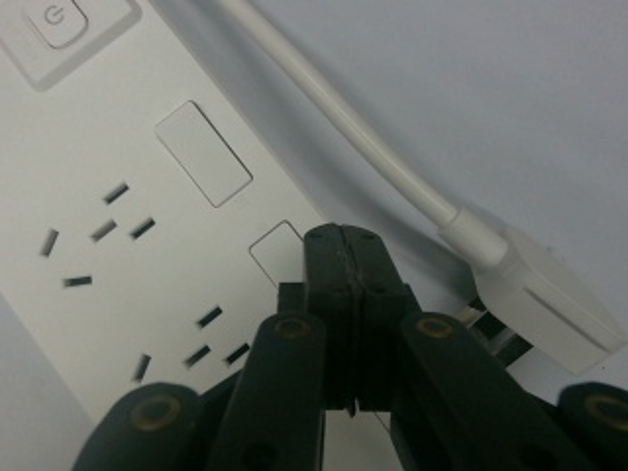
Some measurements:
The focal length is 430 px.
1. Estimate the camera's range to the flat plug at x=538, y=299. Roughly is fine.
approx. 11 cm
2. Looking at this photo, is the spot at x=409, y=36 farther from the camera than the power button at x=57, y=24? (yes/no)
yes
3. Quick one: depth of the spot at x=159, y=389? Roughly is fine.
approx. 6 cm
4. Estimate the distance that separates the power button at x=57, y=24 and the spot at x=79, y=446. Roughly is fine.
approx. 13 cm
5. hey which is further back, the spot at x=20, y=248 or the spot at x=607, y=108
the spot at x=607, y=108
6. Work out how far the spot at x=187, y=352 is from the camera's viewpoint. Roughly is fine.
approx. 12 cm
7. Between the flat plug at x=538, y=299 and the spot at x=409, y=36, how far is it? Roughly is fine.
approx. 10 cm
